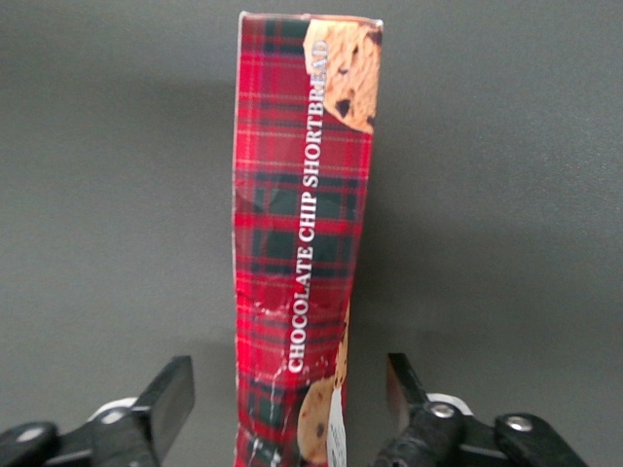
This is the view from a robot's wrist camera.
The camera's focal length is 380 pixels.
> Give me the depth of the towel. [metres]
The camera can't see the towel from here.
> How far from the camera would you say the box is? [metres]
~0.110 metres
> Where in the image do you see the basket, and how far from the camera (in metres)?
I can't find the basket in this picture.
